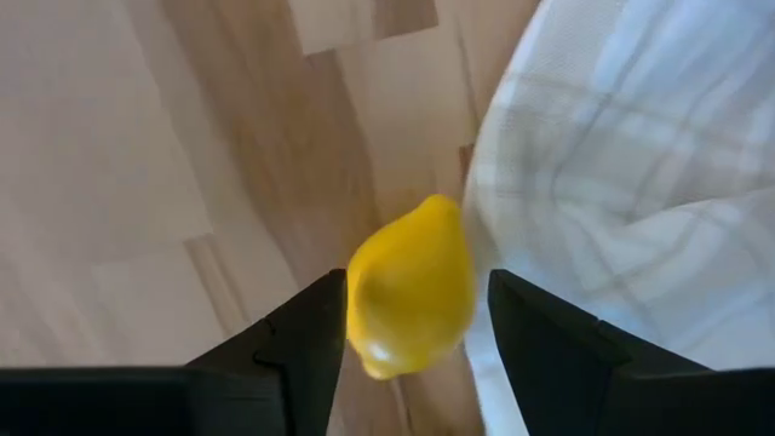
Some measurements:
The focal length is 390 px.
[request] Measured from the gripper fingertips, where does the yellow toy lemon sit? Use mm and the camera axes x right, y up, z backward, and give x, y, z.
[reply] [-3, -2, -8]
